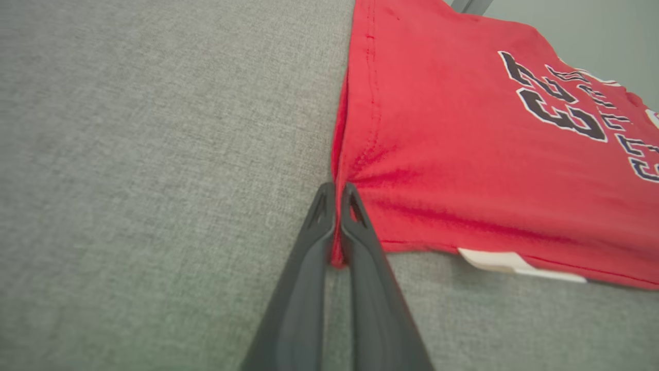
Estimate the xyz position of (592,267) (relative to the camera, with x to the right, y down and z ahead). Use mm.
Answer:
(130, 46, 117)

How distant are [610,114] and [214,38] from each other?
1.054 feet

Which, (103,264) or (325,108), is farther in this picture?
(325,108)

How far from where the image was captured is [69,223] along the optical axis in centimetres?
7.6

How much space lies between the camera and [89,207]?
0.261 feet

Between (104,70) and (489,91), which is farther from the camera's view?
(489,91)

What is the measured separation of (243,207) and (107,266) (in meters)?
0.044

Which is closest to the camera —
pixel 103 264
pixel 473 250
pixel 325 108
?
pixel 103 264

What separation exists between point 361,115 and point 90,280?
122 mm

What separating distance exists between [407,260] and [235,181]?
7.5 centimetres

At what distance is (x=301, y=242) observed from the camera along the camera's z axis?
7.3cm

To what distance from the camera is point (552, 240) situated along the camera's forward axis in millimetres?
119

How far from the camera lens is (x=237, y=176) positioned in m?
0.098

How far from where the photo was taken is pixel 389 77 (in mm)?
156

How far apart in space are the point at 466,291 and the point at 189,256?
0.104 metres

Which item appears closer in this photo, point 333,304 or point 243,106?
point 333,304

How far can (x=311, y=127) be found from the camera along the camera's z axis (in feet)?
0.398

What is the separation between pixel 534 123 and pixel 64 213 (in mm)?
250

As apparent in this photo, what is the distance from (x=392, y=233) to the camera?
10.2 cm

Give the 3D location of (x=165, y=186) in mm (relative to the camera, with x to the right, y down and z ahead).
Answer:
(-60, 4, 89)

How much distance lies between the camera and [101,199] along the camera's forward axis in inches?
3.20

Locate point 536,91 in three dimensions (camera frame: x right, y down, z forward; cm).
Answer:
(16.7, -6.8, 19.7)

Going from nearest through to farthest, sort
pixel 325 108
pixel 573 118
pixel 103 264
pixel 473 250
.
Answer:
pixel 103 264, pixel 473 250, pixel 325 108, pixel 573 118
